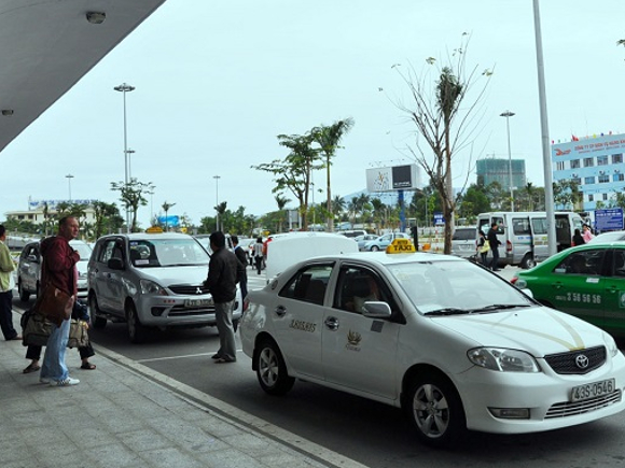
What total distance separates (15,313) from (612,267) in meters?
13.0

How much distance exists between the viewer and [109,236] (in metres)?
12.9

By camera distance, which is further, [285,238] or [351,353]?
[285,238]

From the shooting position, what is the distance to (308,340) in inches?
267

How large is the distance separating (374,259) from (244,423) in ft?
6.31

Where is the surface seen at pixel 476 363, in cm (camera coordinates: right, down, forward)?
(122, 96, 515)

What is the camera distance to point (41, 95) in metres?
16.1

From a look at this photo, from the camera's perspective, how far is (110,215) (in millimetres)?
74502

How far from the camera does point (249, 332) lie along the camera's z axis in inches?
306

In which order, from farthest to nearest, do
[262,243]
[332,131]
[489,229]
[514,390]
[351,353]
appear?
[332,131], [262,243], [489,229], [351,353], [514,390]

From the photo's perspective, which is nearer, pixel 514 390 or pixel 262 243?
pixel 514 390

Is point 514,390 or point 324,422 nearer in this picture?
point 514,390

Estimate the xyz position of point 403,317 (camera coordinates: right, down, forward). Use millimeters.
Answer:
(762, 704, 5816)

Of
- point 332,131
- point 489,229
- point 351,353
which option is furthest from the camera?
point 332,131

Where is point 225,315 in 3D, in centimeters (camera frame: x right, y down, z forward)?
(-117, 110, 942)

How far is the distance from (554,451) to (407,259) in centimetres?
220

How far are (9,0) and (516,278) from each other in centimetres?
838

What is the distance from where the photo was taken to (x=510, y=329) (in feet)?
18.1

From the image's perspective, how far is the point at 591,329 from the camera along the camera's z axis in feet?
19.1

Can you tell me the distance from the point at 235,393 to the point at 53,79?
9613 mm

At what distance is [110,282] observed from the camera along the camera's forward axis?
486 inches

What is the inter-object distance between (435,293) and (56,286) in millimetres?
4318

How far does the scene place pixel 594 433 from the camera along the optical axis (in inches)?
226
